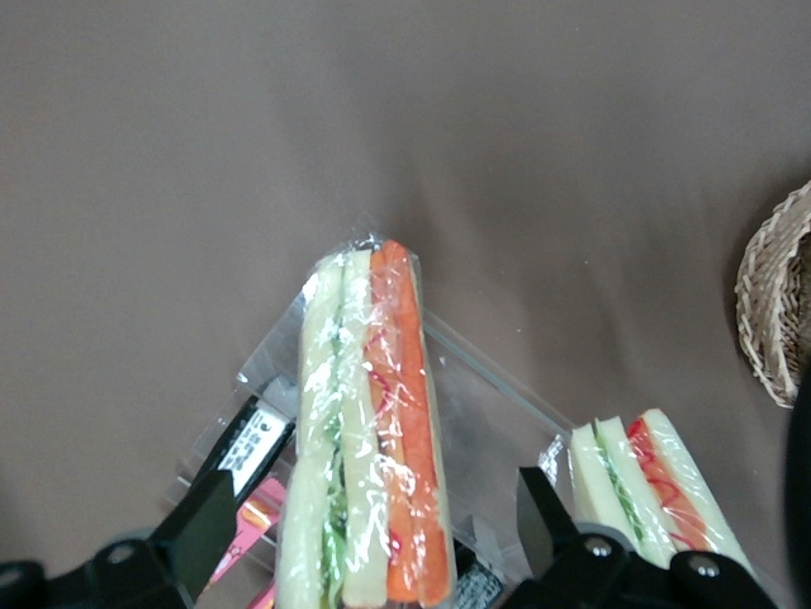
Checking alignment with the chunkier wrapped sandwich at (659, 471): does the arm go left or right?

right

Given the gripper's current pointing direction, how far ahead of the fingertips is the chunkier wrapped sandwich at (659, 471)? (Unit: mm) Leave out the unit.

67

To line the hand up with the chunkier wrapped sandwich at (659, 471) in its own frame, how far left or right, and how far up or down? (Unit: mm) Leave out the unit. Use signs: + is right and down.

[125, 32]

